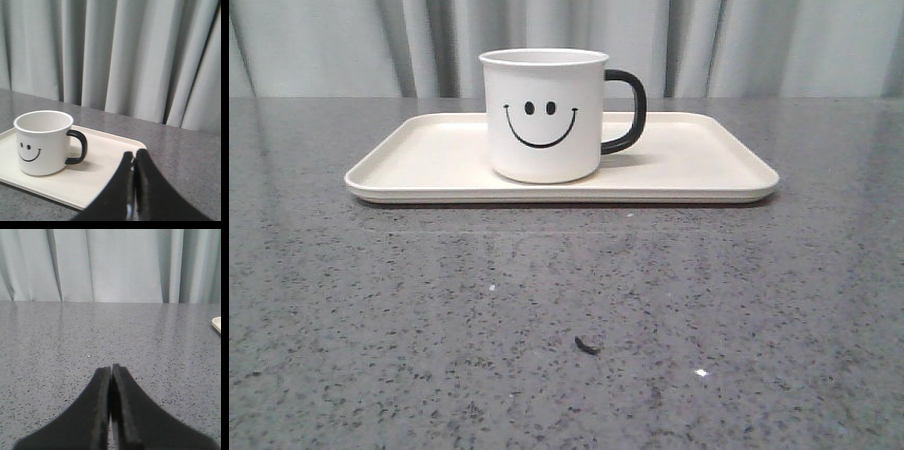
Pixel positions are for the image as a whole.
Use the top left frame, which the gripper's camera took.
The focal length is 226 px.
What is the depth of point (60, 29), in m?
0.691
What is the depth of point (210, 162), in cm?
49.8
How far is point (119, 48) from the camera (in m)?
0.630
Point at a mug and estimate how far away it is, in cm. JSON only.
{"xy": [42, 143], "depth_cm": 36.0}
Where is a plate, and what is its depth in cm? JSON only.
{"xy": [103, 175], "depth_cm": 41.1}
